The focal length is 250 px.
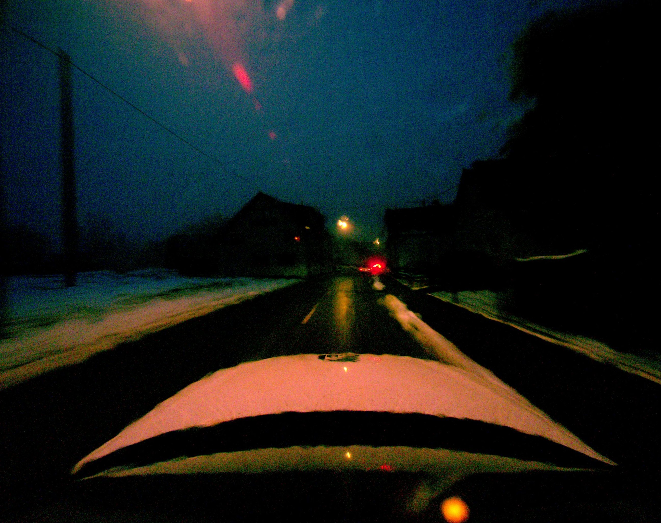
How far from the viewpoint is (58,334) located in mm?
4620

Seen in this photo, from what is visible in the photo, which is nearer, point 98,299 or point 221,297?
point 98,299

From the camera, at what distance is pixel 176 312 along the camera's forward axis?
6.93 meters

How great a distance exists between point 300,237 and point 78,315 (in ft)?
77.0

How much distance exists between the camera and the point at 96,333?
4.87 metres

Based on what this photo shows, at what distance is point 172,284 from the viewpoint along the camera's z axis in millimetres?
11380

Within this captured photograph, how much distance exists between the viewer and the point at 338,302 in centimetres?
926

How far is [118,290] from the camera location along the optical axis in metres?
9.26

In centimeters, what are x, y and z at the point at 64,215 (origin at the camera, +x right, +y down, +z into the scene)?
(-1293, -207, 1182)

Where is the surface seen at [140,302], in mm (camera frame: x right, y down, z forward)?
(-5824, 1251, 7396)

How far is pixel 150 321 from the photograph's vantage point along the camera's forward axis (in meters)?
5.94

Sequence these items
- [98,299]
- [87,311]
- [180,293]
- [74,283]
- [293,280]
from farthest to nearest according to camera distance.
[293,280]
[74,283]
[180,293]
[98,299]
[87,311]

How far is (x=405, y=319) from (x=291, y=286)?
36.5 ft

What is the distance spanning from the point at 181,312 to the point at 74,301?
2941 millimetres

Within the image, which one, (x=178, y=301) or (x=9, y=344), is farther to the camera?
(x=178, y=301)

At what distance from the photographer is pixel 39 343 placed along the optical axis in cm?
419

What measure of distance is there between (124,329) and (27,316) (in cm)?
231

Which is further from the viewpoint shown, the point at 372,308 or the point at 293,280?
the point at 293,280

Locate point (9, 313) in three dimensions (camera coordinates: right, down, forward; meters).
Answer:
(-7.19, 1.17, 5.46)

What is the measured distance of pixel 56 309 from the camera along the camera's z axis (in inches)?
236

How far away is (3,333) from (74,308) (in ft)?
6.17

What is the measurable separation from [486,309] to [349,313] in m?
3.69

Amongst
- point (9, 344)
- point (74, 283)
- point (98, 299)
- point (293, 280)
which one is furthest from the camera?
point (293, 280)
